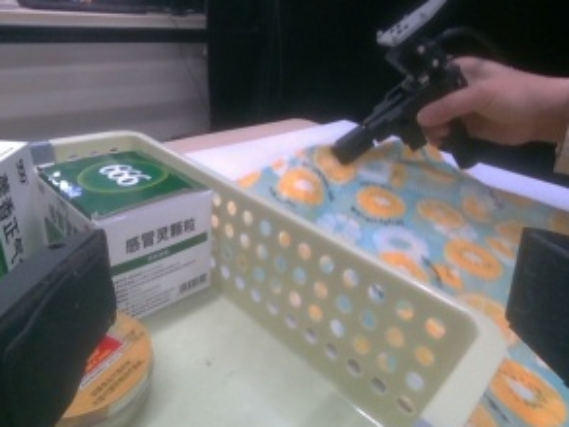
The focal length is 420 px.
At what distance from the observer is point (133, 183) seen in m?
0.249

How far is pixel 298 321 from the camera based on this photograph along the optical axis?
23.9 cm

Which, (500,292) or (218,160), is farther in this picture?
(218,160)

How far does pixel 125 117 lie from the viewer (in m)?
1.624

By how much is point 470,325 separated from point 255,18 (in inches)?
66.77

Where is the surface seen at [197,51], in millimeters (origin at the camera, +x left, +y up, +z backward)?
(365, 674, -1741)

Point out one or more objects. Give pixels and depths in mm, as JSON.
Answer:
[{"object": "basket wall", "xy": [323, 276], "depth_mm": 218}, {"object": "cloth", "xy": [399, 218], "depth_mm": 412}]

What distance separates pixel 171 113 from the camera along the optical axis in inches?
69.52

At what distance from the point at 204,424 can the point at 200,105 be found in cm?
178.4

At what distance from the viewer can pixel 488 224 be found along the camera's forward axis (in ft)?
1.398

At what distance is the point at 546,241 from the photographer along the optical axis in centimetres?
8.4

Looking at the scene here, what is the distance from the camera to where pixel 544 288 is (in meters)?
0.084

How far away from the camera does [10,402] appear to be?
0.057 meters

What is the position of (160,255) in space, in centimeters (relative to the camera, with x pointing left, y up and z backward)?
(7.4, -2.5, -24.7)

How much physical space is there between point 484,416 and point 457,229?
8.31 inches

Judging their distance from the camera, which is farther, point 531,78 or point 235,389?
point 531,78

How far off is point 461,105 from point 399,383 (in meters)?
0.272
